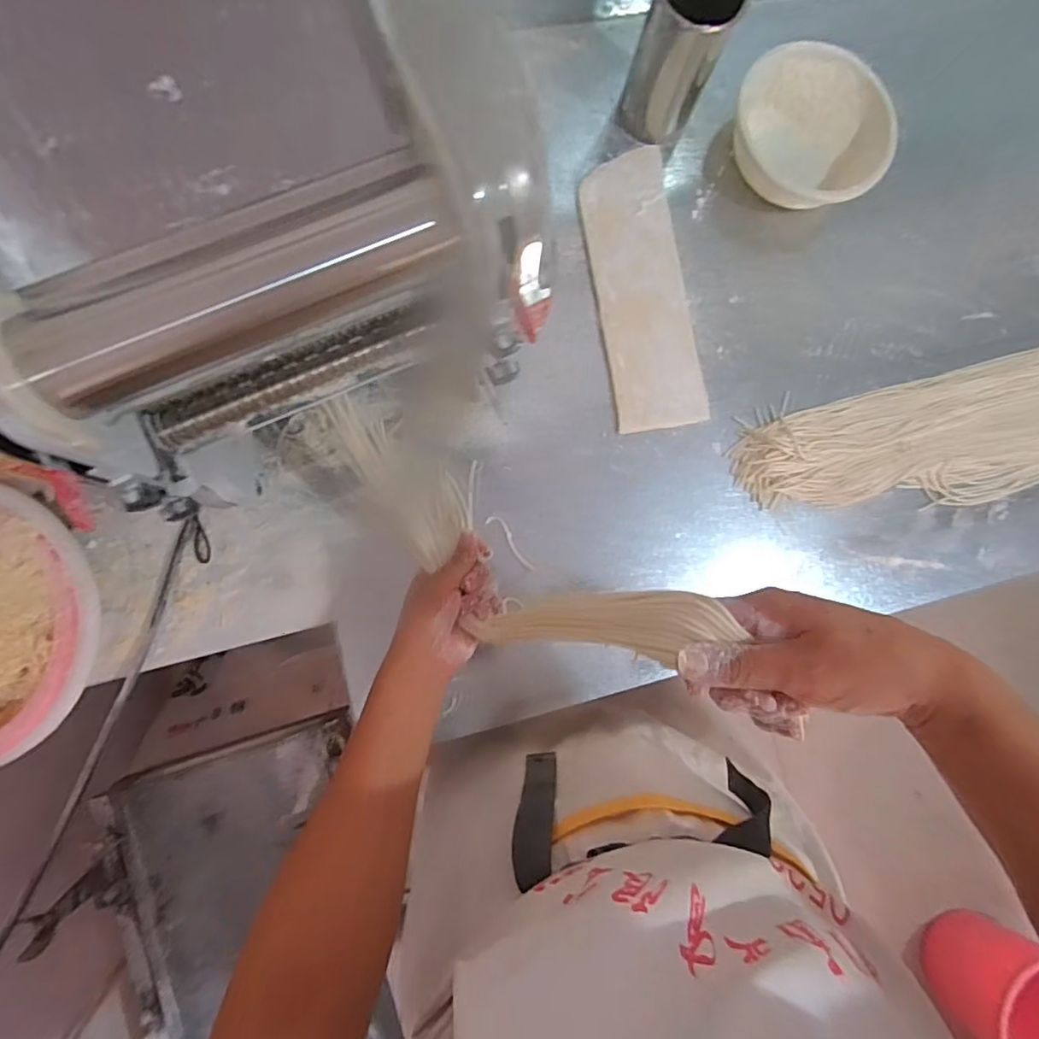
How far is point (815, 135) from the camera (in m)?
0.668
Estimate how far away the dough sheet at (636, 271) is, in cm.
68.0
